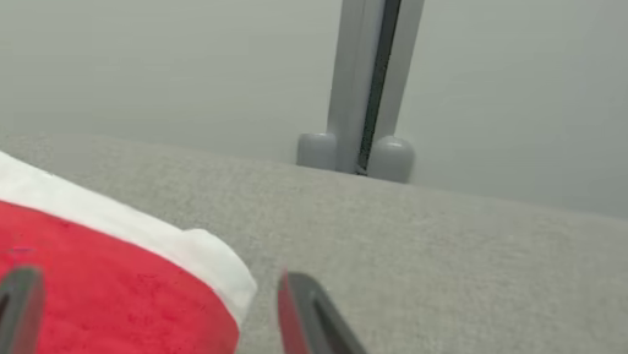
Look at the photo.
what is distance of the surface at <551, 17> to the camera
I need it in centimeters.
Approx. 54.9 centimeters.

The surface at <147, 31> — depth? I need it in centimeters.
Approx. 60.7 centimeters.

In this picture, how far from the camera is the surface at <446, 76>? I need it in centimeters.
Approx. 58.9 centimeters.

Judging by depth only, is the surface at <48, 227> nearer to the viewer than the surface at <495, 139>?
Yes.

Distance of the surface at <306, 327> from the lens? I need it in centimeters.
Approx. 9.1 centimeters.

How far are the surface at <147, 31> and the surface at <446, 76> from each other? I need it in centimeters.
Approx. 28.6 centimeters.

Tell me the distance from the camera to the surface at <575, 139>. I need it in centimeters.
Approx. 59.8 centimeters.

